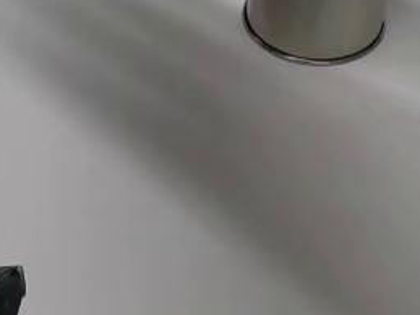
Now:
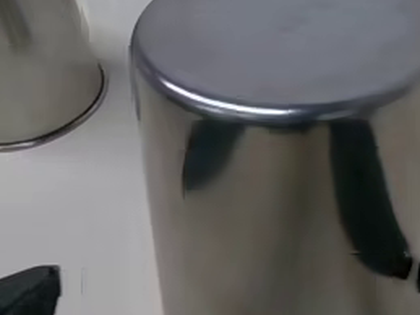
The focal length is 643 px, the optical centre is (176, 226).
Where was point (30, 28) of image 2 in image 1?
out of view
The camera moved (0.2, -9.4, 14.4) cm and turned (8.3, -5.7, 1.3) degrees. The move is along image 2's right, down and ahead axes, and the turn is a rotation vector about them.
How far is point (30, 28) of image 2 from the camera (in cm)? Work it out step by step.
In image 1: out of view, so can't triangulate
Depth ≈ 20.2 cm
